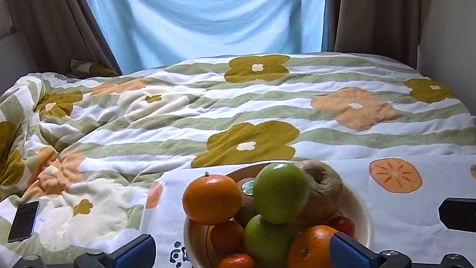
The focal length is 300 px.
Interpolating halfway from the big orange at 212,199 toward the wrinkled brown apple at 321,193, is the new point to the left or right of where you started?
Right

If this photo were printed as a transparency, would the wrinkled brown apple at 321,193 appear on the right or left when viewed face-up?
Right

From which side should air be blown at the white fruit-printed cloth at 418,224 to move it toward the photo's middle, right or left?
Right

